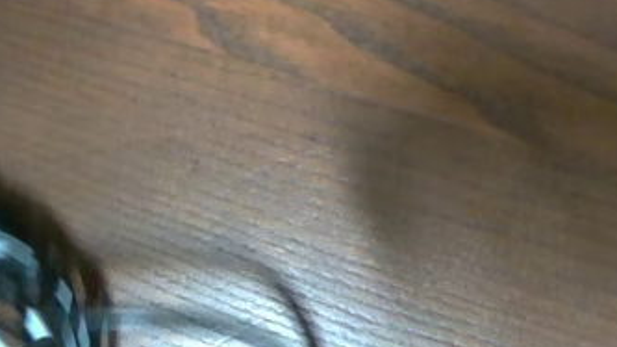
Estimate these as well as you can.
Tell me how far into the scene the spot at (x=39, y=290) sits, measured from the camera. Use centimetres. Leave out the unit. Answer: 20.0
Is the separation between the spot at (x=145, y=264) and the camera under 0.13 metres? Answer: nope
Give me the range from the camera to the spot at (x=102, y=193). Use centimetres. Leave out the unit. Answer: 20.3
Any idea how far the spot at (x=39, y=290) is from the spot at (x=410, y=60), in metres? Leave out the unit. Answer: 0.140
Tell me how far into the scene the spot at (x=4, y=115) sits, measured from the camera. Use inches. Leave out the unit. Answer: 8.4
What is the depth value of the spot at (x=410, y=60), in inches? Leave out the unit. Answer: 7.2
